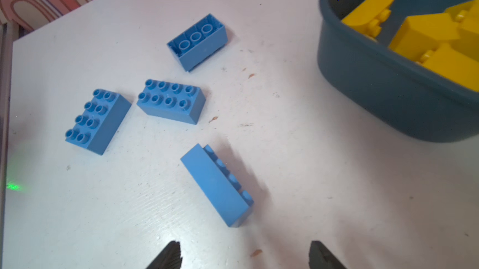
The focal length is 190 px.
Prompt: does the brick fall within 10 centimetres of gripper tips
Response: Yes.

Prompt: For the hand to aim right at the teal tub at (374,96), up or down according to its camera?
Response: Up.

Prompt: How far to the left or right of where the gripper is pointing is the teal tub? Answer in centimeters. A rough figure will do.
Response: 11 centimetres right.

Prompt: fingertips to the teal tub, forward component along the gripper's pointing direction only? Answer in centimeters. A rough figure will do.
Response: Roughly 8 centimetres.

